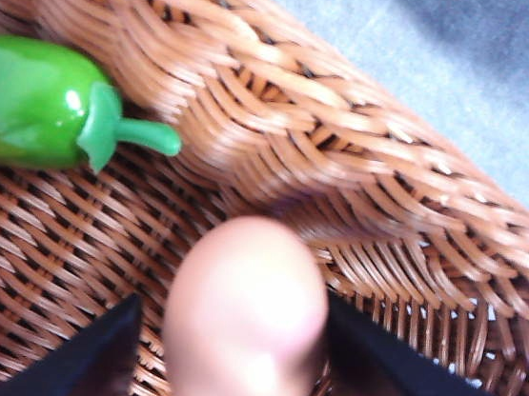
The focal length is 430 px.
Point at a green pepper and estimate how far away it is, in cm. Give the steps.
Position in the image: (16, 104)
Edge pixels: (40, 167), (56, 44)
Span in pixels = √((56 − 40)² + (167 − 44)²) = 124 px
Actual span ≈ 2.9 cm
Depth = focal length × actual span ÷ span in pixels = 430 × 2.9 ÷ 124 = 10.1 cm
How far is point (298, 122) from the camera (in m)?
0.094
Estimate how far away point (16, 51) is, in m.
0.099
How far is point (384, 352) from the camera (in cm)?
8.8
